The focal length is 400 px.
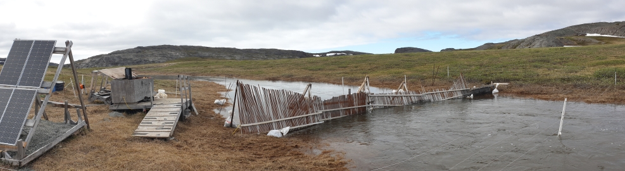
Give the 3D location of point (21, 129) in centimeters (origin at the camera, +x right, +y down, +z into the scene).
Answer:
(-585, 89, 773)

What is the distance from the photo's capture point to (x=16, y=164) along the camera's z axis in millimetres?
7251

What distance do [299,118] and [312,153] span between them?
150 inches

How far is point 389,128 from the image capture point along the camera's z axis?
47.9 feet

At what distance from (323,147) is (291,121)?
2.86m

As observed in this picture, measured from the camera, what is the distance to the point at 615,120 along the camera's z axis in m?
15.4

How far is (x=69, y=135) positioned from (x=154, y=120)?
2.94m

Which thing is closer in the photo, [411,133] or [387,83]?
[411,133]

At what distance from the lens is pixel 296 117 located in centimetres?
1433

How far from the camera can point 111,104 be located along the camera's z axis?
14069 millimetres

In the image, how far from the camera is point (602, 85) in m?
24.7

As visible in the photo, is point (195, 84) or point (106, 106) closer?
point (106, 106)

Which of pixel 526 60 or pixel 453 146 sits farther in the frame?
pixel 526 60

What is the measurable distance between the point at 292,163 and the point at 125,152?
13.1ft

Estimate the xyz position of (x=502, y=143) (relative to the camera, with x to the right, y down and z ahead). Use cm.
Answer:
(567, 173, 1201)

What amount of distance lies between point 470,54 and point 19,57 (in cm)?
5346

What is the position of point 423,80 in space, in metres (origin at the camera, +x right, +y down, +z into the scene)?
(9.47, -0.40, 34.05)

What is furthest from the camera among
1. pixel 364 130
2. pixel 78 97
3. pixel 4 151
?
pixel 78 97

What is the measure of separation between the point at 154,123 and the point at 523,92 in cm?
2268

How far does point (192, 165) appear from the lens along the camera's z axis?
28.1 ft

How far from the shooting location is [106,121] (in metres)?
12.1

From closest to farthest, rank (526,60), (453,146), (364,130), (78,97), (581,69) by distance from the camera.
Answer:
(453,146)
(364,130)
(78,97)
(581,69)
(526,60)

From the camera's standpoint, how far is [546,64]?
36.8 m
